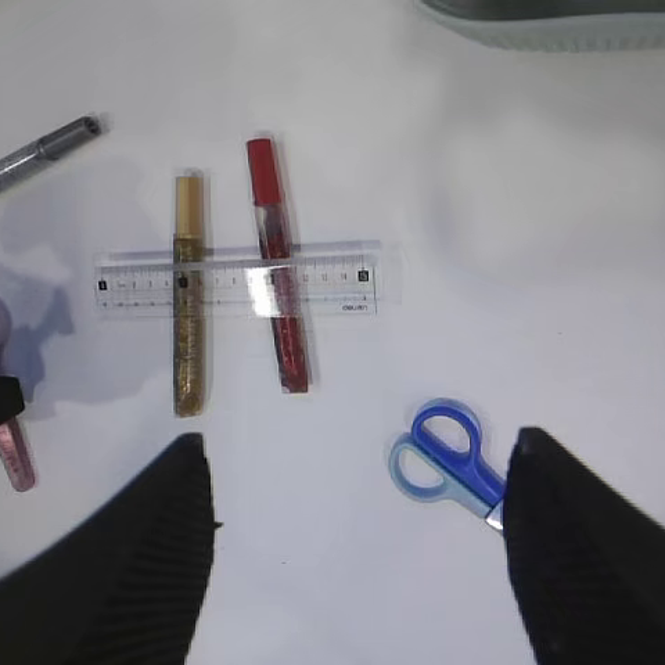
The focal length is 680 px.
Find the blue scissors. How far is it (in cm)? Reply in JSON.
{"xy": [470, 484], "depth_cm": 33.0}
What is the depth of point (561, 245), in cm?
30.8
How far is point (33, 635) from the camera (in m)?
0.064
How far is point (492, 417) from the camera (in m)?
0.328
